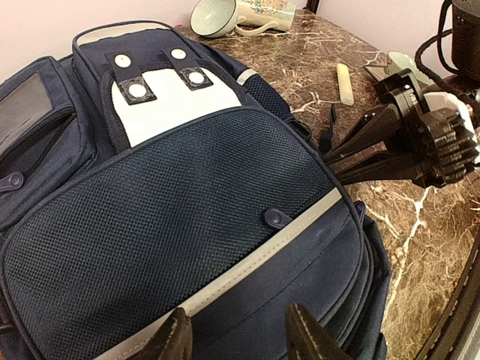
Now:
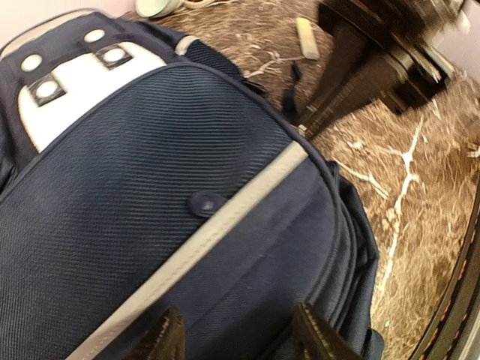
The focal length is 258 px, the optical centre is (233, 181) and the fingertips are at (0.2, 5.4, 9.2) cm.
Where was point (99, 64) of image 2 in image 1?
[183, 82]
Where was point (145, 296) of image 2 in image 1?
[226, 282]
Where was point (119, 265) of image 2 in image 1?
[204, 253]
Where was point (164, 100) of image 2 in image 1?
[245, 133]
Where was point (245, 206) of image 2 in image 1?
[303, 225]
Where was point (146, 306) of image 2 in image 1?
[223, 290]
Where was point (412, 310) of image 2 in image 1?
[408, 335]
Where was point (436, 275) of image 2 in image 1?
[431, 309]
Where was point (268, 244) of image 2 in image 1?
[315, 255]
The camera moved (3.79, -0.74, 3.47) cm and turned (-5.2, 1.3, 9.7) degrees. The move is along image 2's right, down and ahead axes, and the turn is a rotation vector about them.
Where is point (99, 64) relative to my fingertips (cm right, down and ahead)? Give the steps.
Match in image 1: (183, 82)
Lens distortion: too large to triangulate
Estimated depth ≈ 16.0 cm
Right of the camera ≈ -10.0 cm
Down from the camera ≈ -8.6 cm
From the fingertips = (right, down, depth) - fingertips = (-10.0, -8.6, 16.0) - (0.2, 5.4, 9.2) = (-10.2, -14.0, 6.8) cm
Would the fingertips close on that exact spot? no
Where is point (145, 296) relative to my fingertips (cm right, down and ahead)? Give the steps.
Match in image 1: (226, 282)
Lens distortion: too large to triangulate
Estimated depth ≈ 10.4 cm
Right of the camera ≈ -4.0 cm
Down from the camera ≈ 5.2 cm
From the fingertips = (right, down, depth) - fingertips = (-4.0, 5.2, 10.4) - (0.2, 5.4, 9.2) = (-4.2, -0.2, 1.2) cm
Would the fingertips close on that exact spot? maybe
